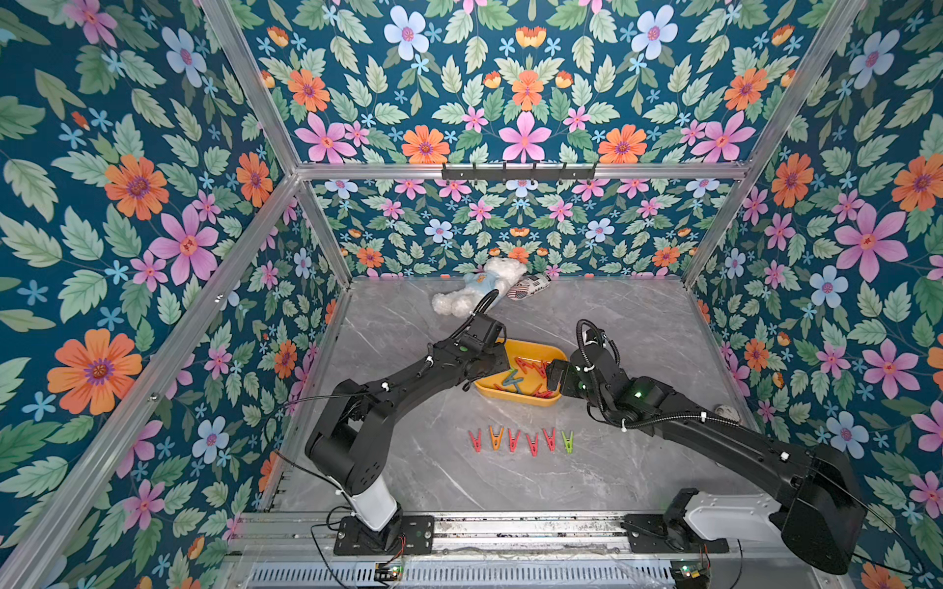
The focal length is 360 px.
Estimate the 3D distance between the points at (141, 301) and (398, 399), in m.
0.46
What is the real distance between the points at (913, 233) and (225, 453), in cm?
132.9
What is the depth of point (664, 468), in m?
0.84
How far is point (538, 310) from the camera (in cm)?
113.9
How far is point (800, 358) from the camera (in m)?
0.83
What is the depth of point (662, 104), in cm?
83.6
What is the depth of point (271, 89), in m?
0.81
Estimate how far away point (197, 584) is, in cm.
66.8
